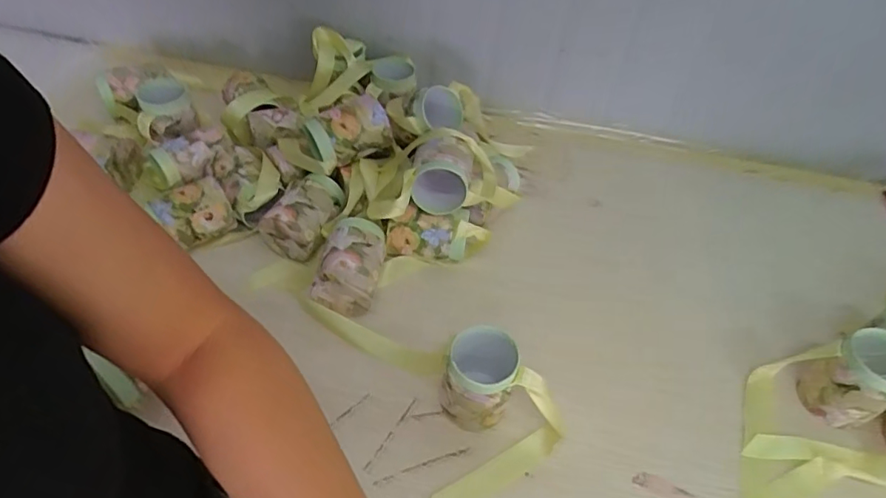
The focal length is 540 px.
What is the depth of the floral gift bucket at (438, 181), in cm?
65.8
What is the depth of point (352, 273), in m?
0.608
